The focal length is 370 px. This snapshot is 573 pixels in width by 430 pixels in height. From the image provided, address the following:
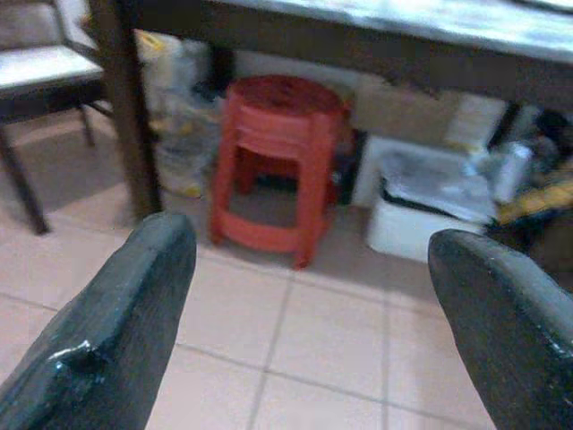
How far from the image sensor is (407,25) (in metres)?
0.563

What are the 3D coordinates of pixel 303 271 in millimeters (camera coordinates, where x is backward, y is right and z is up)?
(-1104, 42, -178)

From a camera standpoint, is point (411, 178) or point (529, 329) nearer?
point (529, 329)

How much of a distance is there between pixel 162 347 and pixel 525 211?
1248 mm

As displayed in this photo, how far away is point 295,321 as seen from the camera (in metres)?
0.979

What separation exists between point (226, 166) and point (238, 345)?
46.1 cm

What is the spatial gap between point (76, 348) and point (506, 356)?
0.249 ft

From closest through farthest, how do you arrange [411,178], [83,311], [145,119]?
[83,311] < [145,119] < [411,178]

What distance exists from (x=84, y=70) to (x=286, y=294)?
33.43 inches

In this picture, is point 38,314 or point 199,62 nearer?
point 38,314

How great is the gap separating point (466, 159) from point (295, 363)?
2.689ft

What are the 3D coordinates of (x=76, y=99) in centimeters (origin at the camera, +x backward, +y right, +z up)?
(-96.8, -56.5, 30.0)

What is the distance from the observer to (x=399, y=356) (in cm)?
93.5

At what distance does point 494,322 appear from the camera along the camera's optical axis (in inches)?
2.88

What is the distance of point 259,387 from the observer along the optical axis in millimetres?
850

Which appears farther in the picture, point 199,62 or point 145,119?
point 199,62

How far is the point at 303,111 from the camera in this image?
87.6 centimetres

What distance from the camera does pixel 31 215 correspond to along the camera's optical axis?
1045 millimetres

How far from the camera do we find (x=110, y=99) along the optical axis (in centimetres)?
82.1

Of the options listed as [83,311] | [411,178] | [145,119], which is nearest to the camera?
[83,311]

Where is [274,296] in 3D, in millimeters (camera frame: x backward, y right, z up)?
(-1029, -41, -236)

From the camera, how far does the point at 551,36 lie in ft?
1.812

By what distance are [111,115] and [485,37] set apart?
76.8cm
